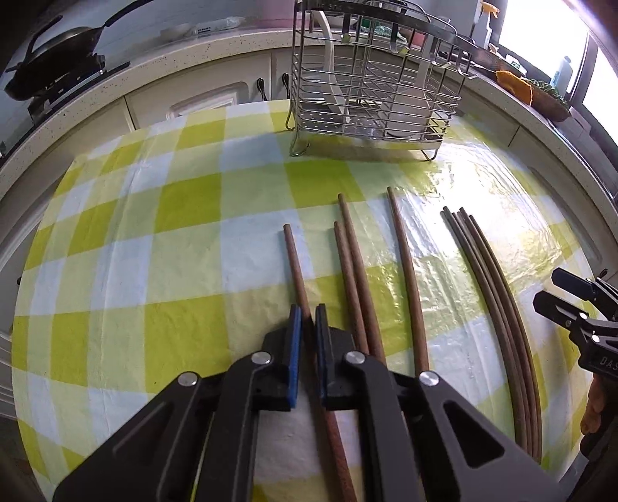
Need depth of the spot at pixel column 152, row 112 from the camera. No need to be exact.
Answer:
approx. 29 cm
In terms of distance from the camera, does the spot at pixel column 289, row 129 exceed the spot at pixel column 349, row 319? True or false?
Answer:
true
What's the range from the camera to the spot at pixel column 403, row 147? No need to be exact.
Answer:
approx. 20 cm
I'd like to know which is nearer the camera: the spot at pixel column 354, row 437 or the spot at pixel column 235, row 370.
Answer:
the spot at pixel column 235, row 370
